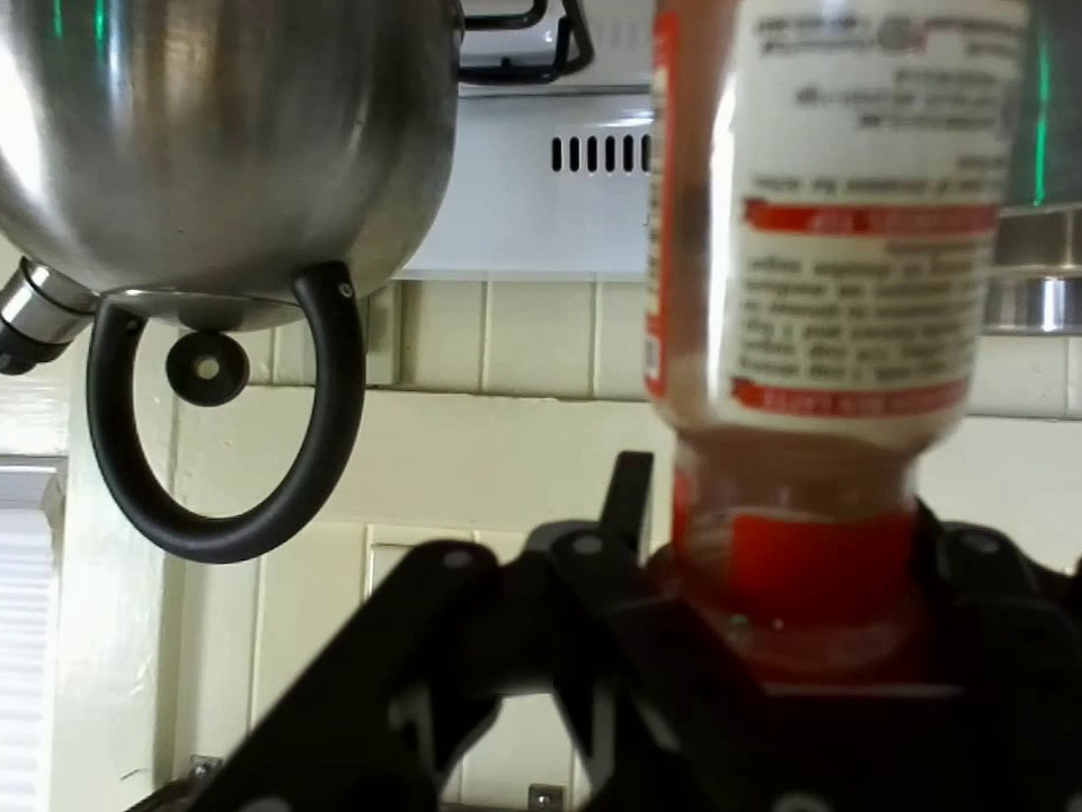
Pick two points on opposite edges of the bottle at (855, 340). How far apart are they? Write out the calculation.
Physical span ≈ 4.2 cm
Edges: (646, 335), (973, 344)
Span in the image = sqrt((973 - 646)^2 + (344 - 335)^2) = 327 px
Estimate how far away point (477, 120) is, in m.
0.51
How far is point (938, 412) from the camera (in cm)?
10.4
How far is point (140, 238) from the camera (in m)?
0.28
